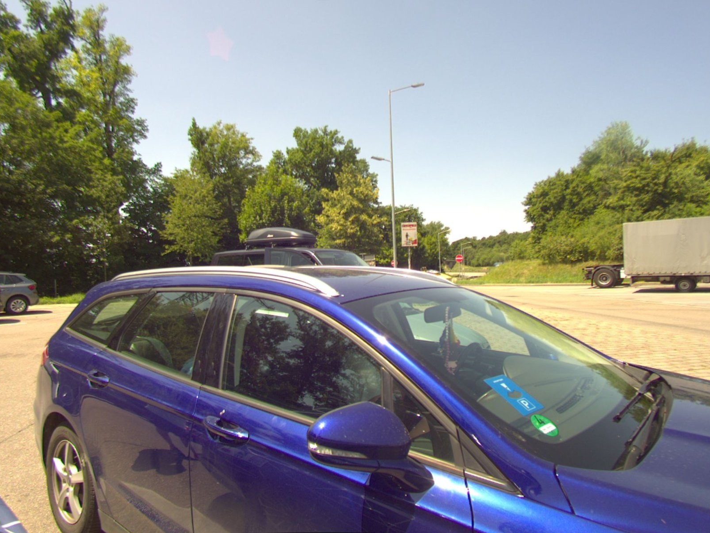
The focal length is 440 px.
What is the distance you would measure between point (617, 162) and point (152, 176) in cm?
4490

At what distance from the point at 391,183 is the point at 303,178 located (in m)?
47.1

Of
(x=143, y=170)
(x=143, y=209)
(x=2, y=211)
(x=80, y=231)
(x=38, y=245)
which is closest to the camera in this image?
(x=2, y=211)

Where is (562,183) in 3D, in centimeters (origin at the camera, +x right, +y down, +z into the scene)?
(2148, -841, 4771)

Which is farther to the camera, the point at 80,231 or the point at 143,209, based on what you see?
the point at 143,209

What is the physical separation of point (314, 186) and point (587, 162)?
1557 inches

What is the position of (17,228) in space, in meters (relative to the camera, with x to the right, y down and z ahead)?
(-18.77, -2.02, 23.46)

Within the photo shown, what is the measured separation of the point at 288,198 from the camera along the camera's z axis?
35.2 meters

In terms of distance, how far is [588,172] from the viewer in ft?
166

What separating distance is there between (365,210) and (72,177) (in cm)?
1906

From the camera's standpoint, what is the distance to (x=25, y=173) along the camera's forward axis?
23.8m

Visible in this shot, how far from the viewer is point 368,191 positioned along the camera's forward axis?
2458cm

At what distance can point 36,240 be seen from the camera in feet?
89.6

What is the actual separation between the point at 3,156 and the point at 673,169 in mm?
46828

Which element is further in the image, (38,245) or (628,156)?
(628,156)

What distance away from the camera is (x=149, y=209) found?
1472 inches

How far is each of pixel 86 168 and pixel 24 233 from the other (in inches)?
395

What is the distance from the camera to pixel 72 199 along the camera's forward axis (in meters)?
26.3

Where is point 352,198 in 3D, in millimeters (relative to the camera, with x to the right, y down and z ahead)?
(-206, -3609, 24292)

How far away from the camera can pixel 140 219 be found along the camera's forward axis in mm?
36214

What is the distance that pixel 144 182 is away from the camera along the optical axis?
39.4m

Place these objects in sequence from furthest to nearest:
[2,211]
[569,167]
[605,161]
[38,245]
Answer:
[569,167] → [605,161] → [38,245] → [2,211]

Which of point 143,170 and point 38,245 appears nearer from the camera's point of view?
point 38,245
